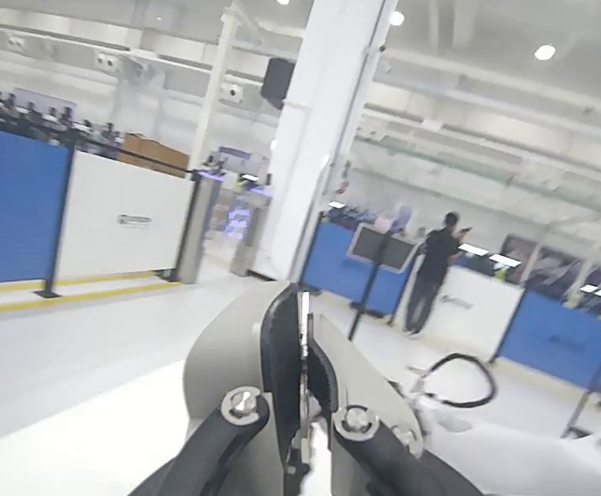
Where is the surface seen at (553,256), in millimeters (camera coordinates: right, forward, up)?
(3623, 5686, -100)

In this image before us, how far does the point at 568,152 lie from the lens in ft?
17.94

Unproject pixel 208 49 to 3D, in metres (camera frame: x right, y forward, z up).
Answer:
(-1.250, 5.852, 2.687)

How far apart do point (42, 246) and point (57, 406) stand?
1.46 m

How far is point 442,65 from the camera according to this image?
5.20m

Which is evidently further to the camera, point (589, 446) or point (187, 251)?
point (187, 251)

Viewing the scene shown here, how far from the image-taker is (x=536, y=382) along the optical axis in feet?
13.89

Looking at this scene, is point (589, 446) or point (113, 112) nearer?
point (589, 446)

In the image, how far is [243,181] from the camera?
4864 mm

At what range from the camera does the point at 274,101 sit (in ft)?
15.98

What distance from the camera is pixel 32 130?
8.803 ft

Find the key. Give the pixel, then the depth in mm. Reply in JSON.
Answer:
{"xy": [304, 372], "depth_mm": 113}

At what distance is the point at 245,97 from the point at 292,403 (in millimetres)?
6084

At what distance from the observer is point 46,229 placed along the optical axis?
2.71 metres

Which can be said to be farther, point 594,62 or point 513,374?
point 594,62

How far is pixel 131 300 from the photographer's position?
3.12 meters

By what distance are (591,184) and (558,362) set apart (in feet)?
9.32

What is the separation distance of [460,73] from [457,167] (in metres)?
1.24
